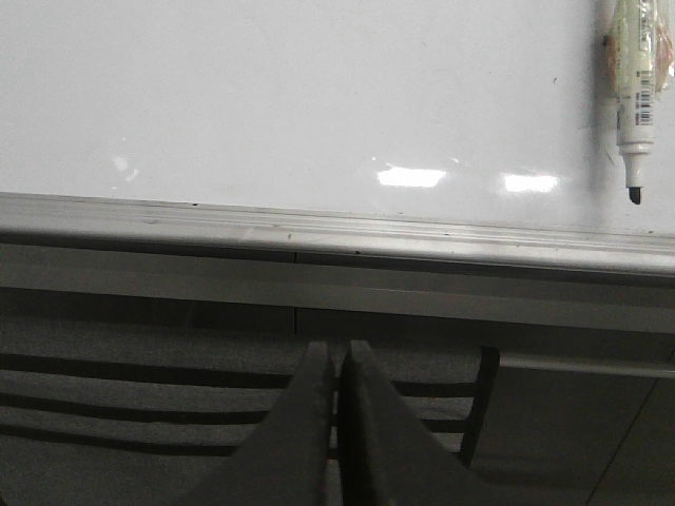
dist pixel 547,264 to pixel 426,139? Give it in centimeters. 8.5 centimeters
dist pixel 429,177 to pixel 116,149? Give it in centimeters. 15.8 centimeters
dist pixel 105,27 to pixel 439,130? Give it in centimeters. 17.3 centimeters
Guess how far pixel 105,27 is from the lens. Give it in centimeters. 26.1 centimeters
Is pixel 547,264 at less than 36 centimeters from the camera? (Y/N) Y
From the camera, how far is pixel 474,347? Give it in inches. 13.4 inches
